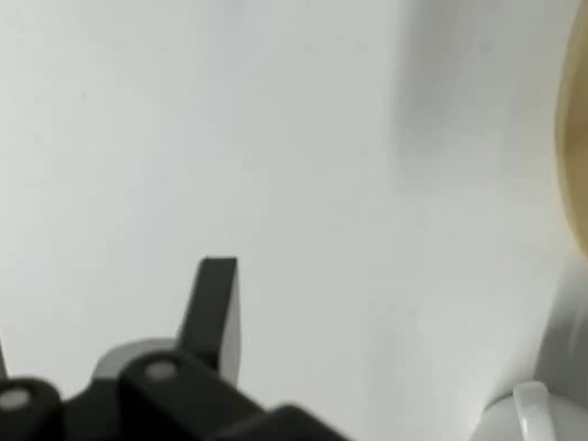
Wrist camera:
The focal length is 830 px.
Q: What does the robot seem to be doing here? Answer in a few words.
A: Hovering over a tabletop, task unclear
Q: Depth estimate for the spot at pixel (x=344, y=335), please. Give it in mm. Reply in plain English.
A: The depth at the spot at pixel (x=344, y=335) is 260 mm.
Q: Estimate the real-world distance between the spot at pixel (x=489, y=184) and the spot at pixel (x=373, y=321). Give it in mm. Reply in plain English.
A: As the crow flies, the spot at pixel (x=489, y=184) to the spot at pixel (x=373, y=321) is 58 mm.
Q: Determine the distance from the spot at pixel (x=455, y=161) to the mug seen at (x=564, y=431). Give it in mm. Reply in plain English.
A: The direct distance between the spot at pixel (x=455, y=161) and the mug seen at (x=564, y=431) works out to 89 mm.
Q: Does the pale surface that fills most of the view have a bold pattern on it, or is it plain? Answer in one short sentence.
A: It is plain, with only soft shadows across it.
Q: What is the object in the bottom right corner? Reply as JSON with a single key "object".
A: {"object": "white mug"}
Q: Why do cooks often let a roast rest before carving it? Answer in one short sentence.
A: Resting helps the meat keep more of its juices when it is cut.
